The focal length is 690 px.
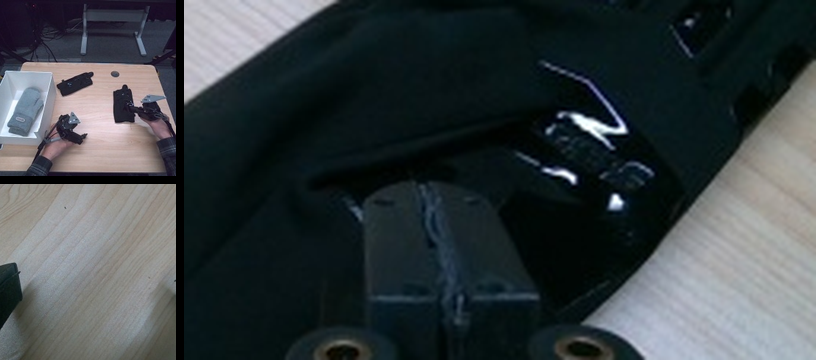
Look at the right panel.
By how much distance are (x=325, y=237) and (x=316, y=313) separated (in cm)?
1.7

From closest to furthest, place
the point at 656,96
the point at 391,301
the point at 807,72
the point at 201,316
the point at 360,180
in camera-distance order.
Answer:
the point at 391,301 → the point at 201,316 → the point at 360,180 → the point at 656,96 → the point at 807,72

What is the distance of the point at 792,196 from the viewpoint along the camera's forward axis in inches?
6.93

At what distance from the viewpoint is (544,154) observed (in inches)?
6.21

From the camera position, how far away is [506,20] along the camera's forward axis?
170 mm

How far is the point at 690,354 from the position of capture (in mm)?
151

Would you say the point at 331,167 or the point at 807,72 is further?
the point at 807,72

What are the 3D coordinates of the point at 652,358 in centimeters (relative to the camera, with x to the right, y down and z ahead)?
(3.0, 3.6, 14.9)

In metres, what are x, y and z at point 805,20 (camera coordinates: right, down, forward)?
(0.073, -0.039, 0.187)

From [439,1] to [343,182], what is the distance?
58mm

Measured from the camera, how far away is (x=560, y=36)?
0.172 m

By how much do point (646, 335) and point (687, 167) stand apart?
37 millimetres

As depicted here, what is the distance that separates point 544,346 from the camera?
7.3 cm

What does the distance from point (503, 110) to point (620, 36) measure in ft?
0.119

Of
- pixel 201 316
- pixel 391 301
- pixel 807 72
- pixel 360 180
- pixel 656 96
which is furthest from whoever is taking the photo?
pixel 807 72

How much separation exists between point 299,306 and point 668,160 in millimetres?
85

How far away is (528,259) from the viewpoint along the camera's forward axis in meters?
0.143

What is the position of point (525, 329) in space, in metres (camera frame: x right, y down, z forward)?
(0.002, 0.016, 0.077)

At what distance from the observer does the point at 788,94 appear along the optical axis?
193mm

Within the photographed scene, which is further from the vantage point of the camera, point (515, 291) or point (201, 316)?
point (201, 316)

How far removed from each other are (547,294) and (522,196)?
2.4 cm

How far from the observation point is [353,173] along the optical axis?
14.3 cm
